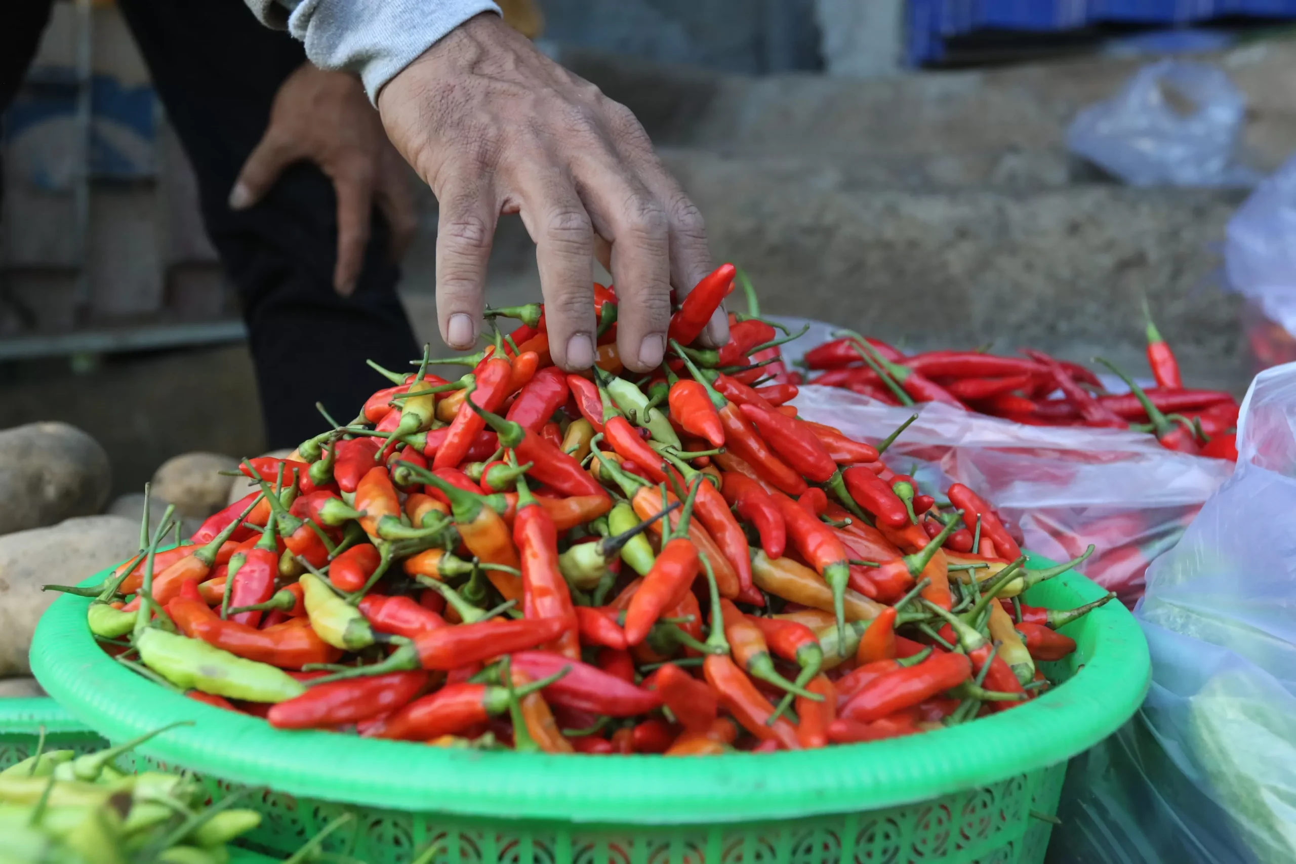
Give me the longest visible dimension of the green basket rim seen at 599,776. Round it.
Approx. 30 cm.

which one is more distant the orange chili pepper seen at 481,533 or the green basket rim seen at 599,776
The orange chili pepper.

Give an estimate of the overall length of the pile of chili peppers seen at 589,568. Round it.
Approx. 33 cm.

